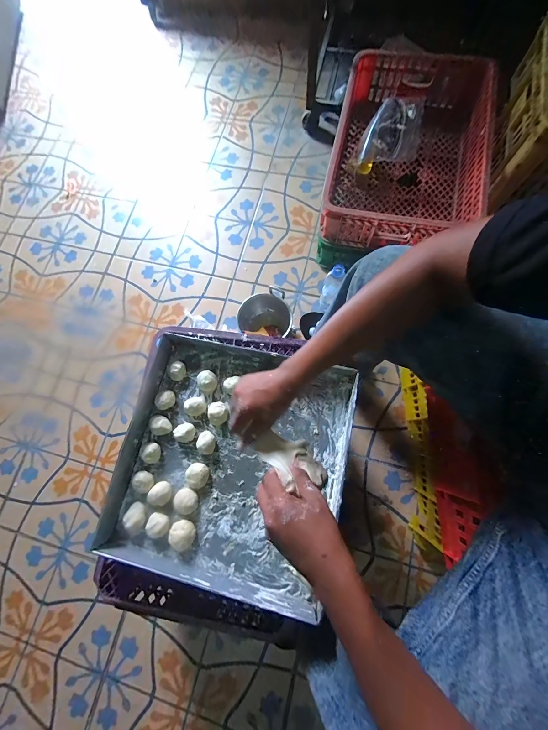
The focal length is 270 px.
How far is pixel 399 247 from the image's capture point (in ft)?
1.317

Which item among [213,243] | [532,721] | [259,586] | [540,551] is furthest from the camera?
[213,243]

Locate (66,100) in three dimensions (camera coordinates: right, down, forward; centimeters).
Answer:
(-100.7, -128.6, 131.7)

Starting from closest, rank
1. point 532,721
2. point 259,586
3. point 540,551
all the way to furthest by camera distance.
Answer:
1. point 532,721
2. point 540,551
3. point 259,586

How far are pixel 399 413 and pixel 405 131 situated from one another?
2.804 feet

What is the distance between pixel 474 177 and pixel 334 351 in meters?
0.796

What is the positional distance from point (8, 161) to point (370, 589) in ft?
7.258

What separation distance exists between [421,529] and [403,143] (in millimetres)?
1134

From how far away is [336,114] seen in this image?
108.2cm

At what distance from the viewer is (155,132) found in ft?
3.996

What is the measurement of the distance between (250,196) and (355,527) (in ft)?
4.098

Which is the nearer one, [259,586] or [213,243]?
[259,586]

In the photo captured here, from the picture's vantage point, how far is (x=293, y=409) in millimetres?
608

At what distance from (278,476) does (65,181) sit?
156.6 cm

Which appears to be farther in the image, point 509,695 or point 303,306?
point 303,306

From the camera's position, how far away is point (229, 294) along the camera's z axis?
3.284ft

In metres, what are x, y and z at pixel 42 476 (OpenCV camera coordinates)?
(-0.745, 0.358, 0.874)

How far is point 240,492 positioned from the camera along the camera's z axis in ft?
1.883

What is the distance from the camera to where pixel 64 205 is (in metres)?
1.156

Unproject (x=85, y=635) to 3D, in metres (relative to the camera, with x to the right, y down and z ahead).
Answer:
(-0.533, 0.766, 0.768)

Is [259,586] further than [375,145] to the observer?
No

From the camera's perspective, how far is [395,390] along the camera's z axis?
877mm

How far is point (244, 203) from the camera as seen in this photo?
3.605ft
